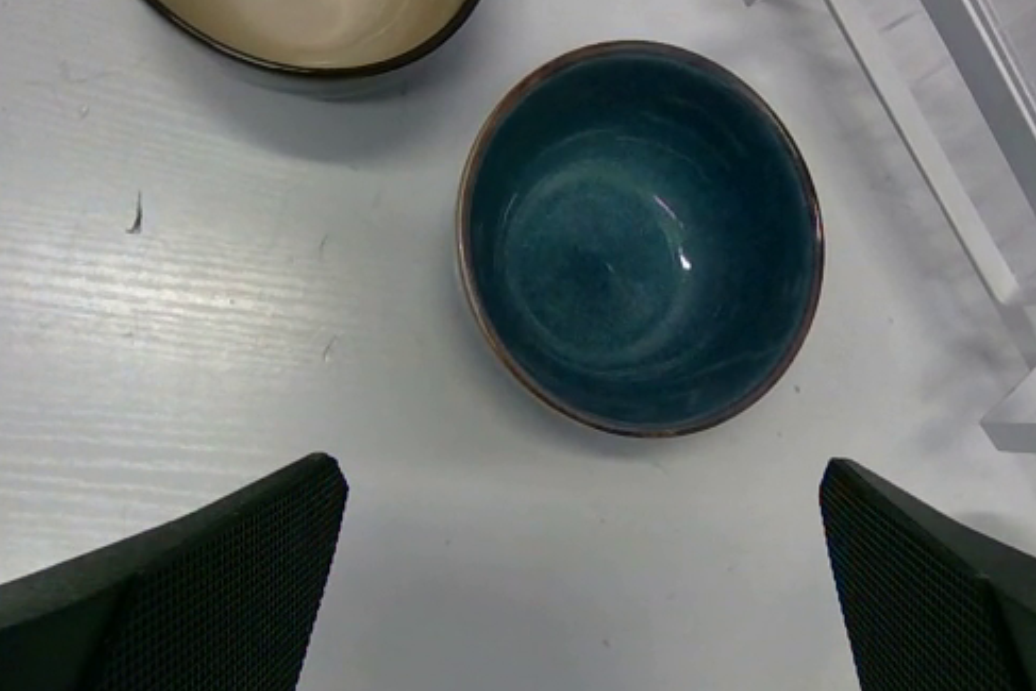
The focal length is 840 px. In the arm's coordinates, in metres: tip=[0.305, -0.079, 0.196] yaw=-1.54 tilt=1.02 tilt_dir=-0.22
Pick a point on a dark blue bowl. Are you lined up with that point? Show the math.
Dark blue bowl: at (641, 224)
Spot straight below the gripper: (416, 456)
Error right in the image: about 0.088 m
Error up in the image: about 0.098 m
Image right, in the arm's axes = (cos(yaw), sin(yaw)) = (cos(-1.54), sin(-1.54)) = (0.031, -1.000)
Image up, in the arm's axes = (-sin(yaw), cos(yaw)) = (1.000, 0.031)
Move = error right * image right + error up * image up = 0.088 * (0.031, -1.000) + 0.098 * (1.000, 0.031) = (0.101, -0.085) m
Target = tip + move = (0.305, -0.079) + (0.101, -0.085) = (0.406, -0.164) m
Distance to move = sqrt(0.101^2 + (-0.085)^2) = 0.132 m
Lined up (within 0.02 m)? 0.132 >= 0.02, so no
